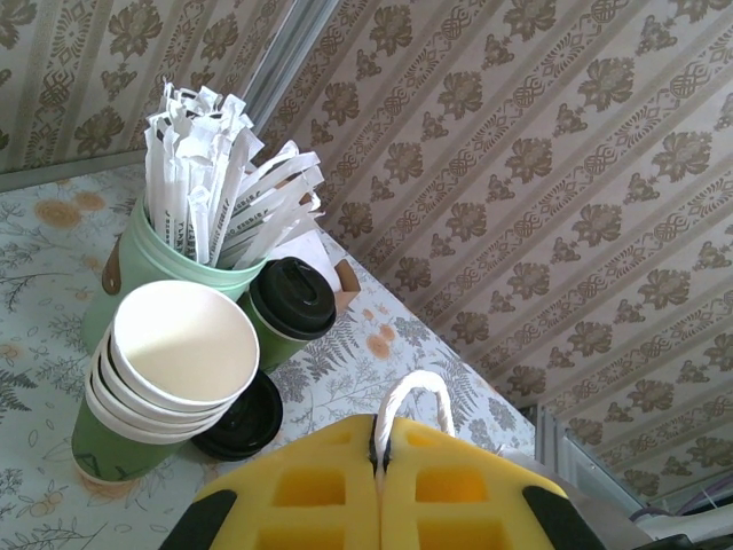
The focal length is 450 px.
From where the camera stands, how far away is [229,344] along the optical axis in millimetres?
299

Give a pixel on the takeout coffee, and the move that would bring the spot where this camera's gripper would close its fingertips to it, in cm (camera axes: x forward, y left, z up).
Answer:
(292, 311), offset (29.4, 6.9, 0.4)

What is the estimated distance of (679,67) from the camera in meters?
0.561

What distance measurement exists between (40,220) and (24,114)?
10.6cm

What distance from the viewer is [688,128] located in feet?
1.907

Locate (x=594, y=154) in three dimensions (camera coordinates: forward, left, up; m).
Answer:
(0.630, -0.319, 0.173)

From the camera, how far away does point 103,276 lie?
35.4 centimetres

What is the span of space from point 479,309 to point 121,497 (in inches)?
23.53

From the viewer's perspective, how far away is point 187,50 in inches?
21.75

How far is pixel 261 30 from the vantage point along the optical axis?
0.644 m

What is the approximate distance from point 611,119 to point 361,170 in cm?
37.9

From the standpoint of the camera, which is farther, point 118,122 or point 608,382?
point 608,382

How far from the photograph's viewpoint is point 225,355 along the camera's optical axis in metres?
0.297

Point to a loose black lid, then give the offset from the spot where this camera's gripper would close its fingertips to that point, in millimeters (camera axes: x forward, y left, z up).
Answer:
(238, 418), offset (312, 122, -96)

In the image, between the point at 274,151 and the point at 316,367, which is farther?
the point at 274,151

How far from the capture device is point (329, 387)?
1.729ft

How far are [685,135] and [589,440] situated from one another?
0.534 meters

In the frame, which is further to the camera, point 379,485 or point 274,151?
point 274,151

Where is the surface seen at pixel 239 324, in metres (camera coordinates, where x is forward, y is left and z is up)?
(0.302, 0.088, -0.033)
